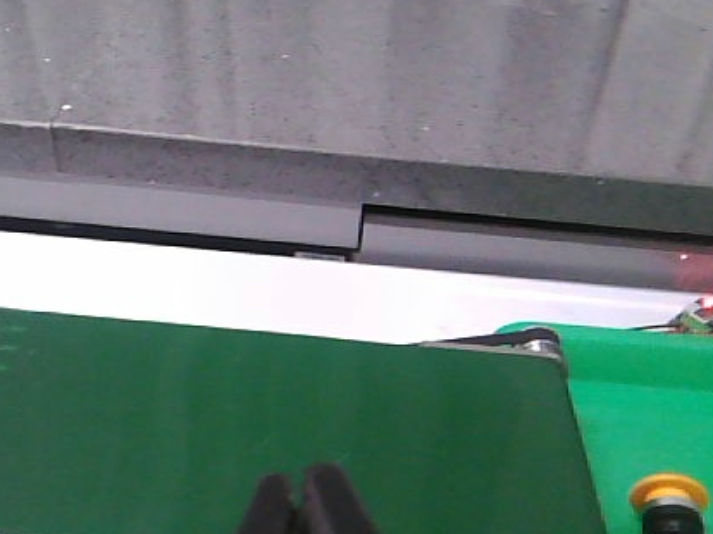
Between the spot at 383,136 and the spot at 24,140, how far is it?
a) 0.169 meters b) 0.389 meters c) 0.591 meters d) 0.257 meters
d

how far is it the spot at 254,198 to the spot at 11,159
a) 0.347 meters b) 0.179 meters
b

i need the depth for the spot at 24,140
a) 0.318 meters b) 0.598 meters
b

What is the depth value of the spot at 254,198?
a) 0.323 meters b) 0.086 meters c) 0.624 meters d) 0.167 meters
c

